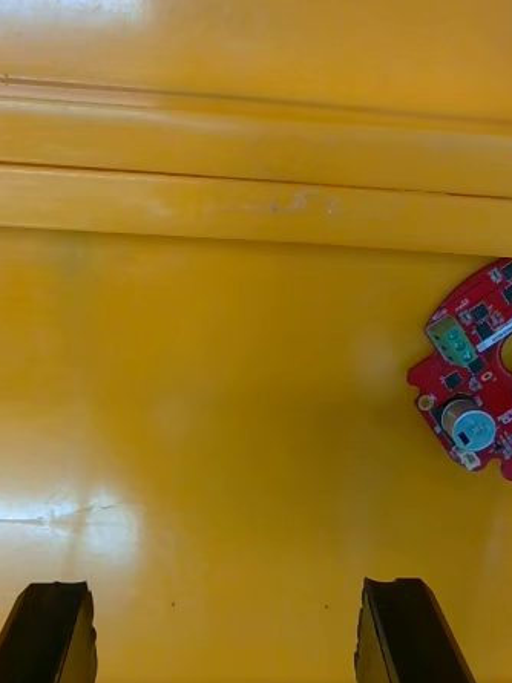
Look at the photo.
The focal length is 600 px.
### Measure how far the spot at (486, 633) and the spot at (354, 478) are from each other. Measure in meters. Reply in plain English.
Close to 0.115 meters.

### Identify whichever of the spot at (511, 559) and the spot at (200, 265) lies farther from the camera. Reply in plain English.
The spot at (511, 559).

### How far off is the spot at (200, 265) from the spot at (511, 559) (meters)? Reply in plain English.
The distance is about 0.197 meters.

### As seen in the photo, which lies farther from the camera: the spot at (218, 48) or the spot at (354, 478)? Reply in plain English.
The spot at (354, 478), I'd say.

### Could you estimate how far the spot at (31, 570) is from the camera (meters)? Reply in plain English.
0.264 meters or so.

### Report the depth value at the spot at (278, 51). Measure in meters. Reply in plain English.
Approximately 0.196 meters.

